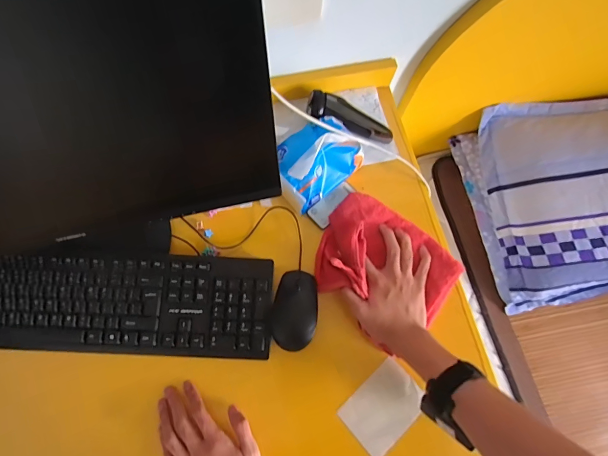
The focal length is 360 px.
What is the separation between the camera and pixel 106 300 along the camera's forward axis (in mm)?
490

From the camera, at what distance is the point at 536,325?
921 millimetres

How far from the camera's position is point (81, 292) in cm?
48.9

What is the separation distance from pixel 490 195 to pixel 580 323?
359mm

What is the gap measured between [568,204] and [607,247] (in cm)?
10.3

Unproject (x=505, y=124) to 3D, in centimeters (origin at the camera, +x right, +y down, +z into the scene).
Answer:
(44.5, -23.2, 81.2)

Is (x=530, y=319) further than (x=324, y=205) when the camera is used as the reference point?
Yes

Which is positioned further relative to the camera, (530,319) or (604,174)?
(530,319)

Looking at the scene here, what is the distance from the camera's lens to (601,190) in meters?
0.76

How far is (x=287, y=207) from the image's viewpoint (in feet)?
1.84

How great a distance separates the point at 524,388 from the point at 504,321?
0.436 ft

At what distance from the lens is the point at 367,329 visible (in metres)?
0.50

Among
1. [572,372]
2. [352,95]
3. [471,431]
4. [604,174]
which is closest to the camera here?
[471,431]

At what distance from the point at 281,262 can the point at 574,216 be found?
0.63 metres

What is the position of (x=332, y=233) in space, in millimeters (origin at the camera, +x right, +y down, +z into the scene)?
(42, 7, 551)

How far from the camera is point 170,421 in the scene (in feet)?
1.52

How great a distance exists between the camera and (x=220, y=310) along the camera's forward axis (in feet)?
1.64

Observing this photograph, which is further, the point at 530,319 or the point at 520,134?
the point at 530,319

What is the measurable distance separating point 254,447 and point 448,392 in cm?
23.8

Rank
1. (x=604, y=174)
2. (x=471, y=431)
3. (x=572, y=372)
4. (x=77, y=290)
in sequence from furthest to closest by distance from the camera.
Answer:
(x=572, y=372), (x=604, y=174), (x=77, y=290), (x=471, y=431)

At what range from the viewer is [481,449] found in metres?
0.39

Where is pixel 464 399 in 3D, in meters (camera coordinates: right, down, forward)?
(0.167, 0.177, 0.405)

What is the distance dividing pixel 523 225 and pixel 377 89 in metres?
0.43
